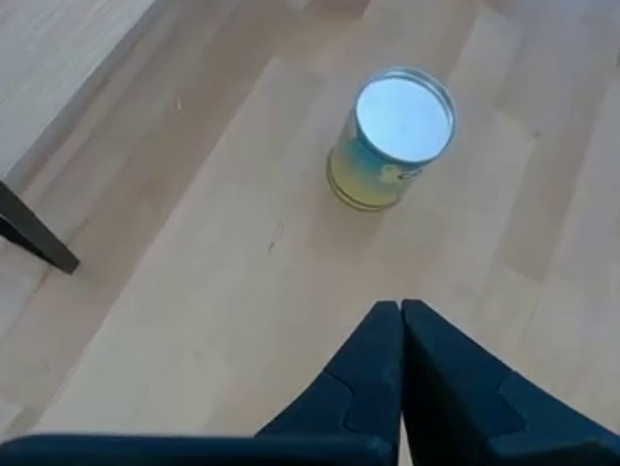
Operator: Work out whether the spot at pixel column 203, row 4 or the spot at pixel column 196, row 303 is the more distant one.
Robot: the spot at pixel column 203, row 4
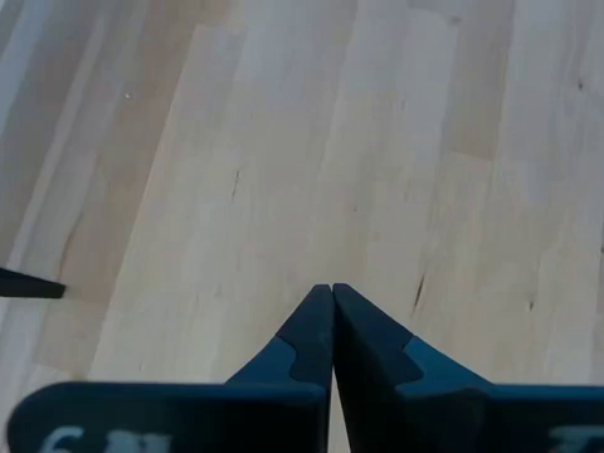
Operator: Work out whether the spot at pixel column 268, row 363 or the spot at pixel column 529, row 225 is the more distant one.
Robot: the spot at pixel column 529, row 225
